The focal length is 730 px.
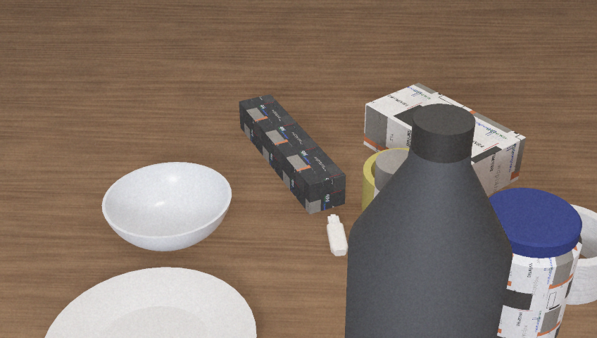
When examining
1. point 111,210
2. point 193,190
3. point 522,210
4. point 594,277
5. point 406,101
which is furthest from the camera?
point 406,101

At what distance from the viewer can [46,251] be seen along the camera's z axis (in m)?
0.75

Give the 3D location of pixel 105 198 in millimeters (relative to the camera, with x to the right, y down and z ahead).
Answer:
(-199, 30, 754)

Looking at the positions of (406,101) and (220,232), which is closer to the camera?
(220,232)

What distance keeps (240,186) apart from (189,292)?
19.0 cm

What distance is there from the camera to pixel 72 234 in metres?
0.77

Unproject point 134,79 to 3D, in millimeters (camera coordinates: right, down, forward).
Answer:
(-240, -132, 1072)

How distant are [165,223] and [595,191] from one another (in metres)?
0.48

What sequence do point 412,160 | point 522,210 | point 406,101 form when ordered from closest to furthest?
point 412,160, point 522,210, point 406,101

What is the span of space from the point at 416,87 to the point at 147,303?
17.19 inches

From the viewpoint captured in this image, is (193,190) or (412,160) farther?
(193,190)

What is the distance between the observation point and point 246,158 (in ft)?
2.93

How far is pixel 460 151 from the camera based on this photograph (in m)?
0.35

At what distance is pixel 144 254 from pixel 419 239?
44.7 centimetres

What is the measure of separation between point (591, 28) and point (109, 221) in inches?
34.47

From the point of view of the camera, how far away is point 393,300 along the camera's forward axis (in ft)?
1.21

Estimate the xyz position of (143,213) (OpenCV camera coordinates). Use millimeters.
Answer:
(-168, 48, 792)

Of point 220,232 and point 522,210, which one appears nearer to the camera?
point 522,210

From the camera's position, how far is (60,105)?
39.67 inches

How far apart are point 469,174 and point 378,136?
52.9cm

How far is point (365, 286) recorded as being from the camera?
0.38 metres

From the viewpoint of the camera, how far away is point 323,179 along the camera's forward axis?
78.4cm

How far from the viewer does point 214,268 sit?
2.388 ft
